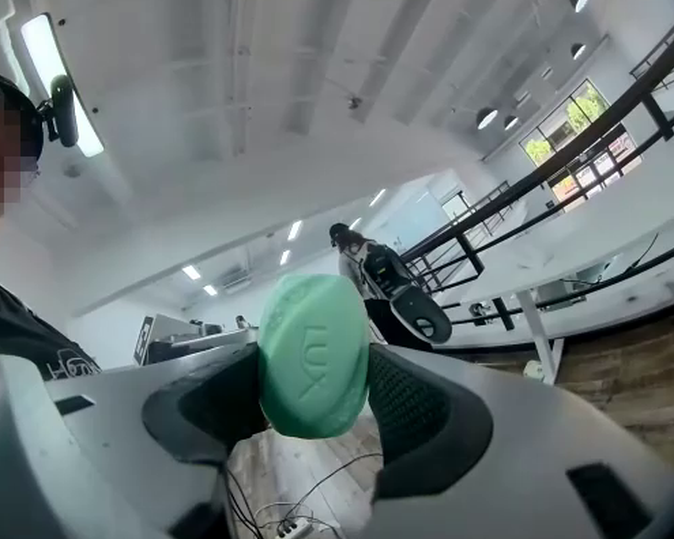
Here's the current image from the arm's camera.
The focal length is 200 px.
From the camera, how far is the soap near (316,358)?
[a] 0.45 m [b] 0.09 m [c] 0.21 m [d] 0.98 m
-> [b] 0.09 m
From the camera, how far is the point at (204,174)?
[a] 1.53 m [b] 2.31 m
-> [b] 2.31 m
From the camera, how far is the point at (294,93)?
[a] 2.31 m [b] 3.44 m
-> [a] 2.31 m
